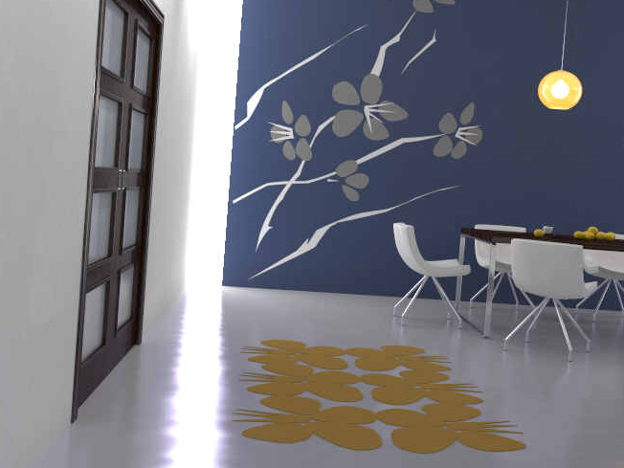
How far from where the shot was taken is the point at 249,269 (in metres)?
8.42

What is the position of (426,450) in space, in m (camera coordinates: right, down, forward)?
(0.49, 0.92, 3.60)

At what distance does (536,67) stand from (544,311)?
245cm

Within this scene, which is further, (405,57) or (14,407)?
(405,57)

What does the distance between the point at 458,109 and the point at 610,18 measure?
5.96 feet

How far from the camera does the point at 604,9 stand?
837 centimetres

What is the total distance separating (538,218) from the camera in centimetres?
849

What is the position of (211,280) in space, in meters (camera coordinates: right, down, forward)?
(-1.02, 0.47, 8.72)

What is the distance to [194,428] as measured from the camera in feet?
12.2

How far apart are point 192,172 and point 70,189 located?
4.47 metres

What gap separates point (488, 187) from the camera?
845 centimetres

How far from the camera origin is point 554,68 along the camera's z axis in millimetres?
8389

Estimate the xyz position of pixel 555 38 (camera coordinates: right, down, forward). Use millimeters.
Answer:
(2457, -1971, 8372)

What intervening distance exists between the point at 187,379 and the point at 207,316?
204cm

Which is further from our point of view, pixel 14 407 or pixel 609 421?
pixel 609 421

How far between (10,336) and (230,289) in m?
5.47

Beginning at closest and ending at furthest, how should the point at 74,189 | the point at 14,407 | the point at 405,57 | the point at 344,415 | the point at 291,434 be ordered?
1. the point at 14,407
2. the point at 74,189
3. the point at 291,434
4. the point at 344,415
5. the point at 405,57

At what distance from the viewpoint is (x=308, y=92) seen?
833cm

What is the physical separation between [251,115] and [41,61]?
5.52 m

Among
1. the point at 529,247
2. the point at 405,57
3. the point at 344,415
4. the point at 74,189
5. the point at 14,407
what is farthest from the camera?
the point at 405,57

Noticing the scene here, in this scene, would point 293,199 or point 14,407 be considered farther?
point 293,199

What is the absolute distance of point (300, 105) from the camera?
833 cm

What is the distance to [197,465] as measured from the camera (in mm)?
3265
